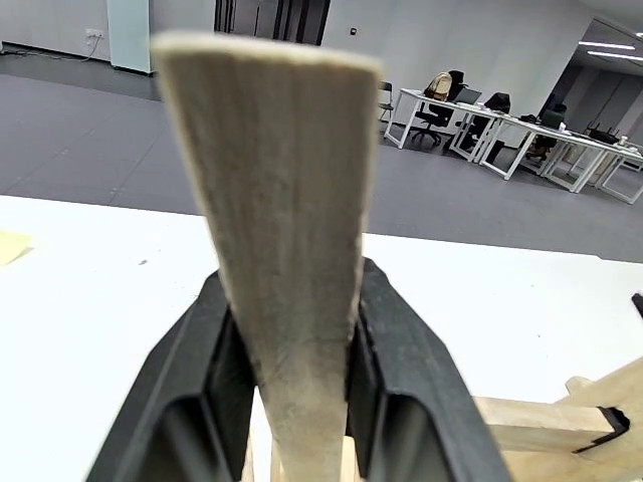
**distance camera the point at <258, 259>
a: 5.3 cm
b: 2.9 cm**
a

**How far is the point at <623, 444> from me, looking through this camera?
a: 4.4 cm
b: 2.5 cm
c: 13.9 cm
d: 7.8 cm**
c

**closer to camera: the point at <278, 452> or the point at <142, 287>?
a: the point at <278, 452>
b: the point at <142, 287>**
a

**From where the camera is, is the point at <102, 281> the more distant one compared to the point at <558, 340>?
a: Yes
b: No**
b

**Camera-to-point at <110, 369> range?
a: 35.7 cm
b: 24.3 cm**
b

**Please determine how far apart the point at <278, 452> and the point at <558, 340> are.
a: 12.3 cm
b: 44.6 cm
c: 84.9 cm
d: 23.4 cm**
b

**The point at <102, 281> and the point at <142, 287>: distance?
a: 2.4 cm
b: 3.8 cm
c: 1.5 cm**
b

